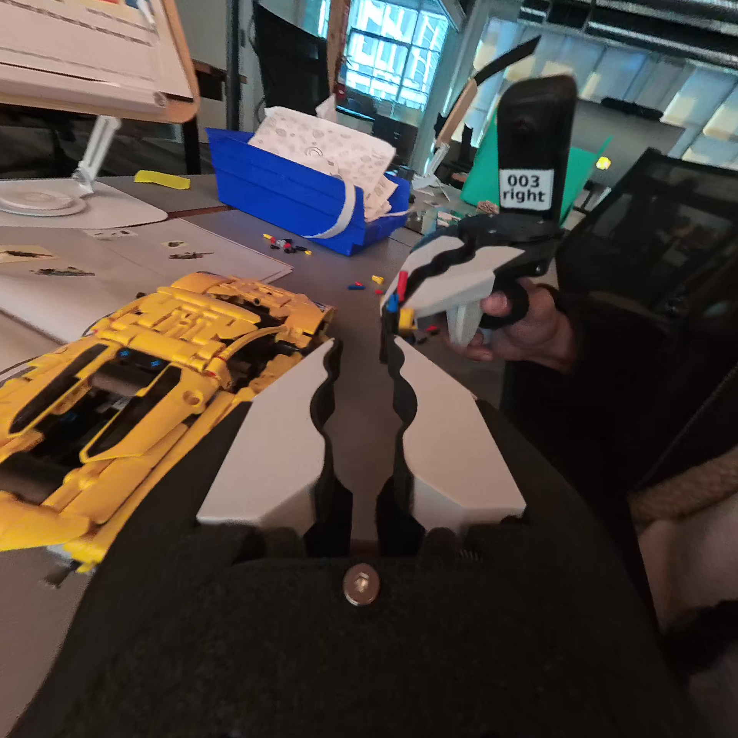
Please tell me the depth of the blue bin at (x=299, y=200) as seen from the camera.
47.1cm.
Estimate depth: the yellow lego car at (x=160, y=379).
14.8cm.
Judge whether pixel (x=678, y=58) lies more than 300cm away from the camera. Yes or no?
Yes.
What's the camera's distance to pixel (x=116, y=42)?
31.0cm.
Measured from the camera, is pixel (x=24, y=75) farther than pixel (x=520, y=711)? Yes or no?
Yes.
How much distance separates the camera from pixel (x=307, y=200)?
46.5cm.
